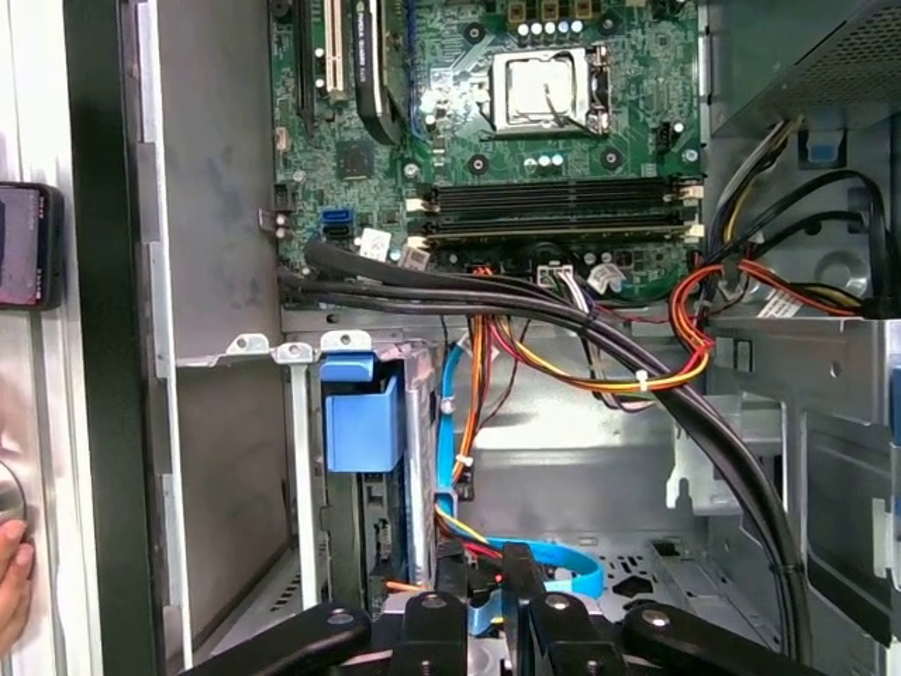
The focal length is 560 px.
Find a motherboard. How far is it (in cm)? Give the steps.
Location: (517, 137)
Edges: (276, 149), (700, 149)
Span in the image = 700 - 276 = 424 px
Actual span: about 24.3 cm
Depth = focal length * actual span / span in the image = 560 * 24.3 / 424 = 32.1 cm
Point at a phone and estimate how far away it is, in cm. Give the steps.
Location: (30, 204)
Edges: (31, 183), (31, 309)
Span in the image = 309 - 183 = 126 px
Actual span: about 7.8 cm
Depth = focal length * actual span / span in the image = 560 * 7.8 / 126 = 34.7 cm
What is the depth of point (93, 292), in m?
0.18
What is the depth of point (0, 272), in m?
0.35
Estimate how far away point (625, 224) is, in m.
0.31
